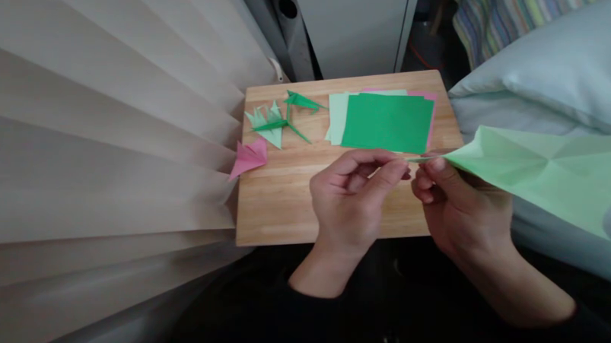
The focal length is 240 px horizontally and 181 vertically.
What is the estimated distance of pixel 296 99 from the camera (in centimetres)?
43.9

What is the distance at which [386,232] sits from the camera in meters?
0.367

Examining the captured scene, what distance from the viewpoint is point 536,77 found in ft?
0.842

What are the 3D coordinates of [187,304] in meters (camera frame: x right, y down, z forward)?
(-0.149, 0.228, 0.371)

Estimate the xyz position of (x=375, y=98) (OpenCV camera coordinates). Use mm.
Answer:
(133, -187, 435)

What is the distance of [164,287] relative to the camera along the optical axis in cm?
31.5

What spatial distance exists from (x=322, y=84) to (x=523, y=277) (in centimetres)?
47.3

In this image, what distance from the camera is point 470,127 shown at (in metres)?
0.375

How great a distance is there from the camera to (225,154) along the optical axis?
0.474m

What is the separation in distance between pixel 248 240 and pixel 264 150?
0.202 meters

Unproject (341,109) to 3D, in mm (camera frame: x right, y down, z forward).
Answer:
(68, -156, 444)

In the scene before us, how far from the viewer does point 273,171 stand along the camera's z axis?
45.1 centimetres

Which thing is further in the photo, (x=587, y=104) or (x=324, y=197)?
(x=587, y=104)

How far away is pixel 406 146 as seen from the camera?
39.4 centimetres

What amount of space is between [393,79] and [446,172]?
36.8 cm

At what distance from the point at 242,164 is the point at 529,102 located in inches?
18.98

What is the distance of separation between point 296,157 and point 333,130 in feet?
0.314

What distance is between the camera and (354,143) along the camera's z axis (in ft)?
1.381

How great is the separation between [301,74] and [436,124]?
0.605 metres
